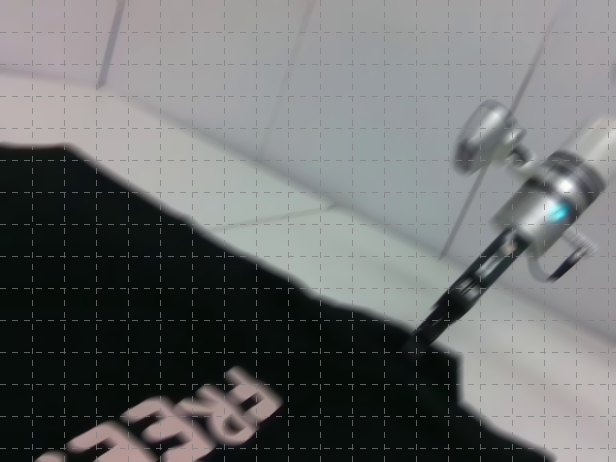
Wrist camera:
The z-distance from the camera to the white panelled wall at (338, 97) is 933 millimetres.
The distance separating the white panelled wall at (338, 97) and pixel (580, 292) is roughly 456 millimetres.
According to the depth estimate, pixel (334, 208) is 961 millimetres from the camera.
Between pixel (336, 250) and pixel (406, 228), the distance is 196 millimetres.
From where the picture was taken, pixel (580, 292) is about 815 millimetres away.
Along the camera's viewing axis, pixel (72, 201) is 594 millimetres out.
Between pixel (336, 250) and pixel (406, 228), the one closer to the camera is pixel (336, 250).
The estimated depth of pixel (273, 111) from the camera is 987 millimetres.
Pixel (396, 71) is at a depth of 885 millimetres.
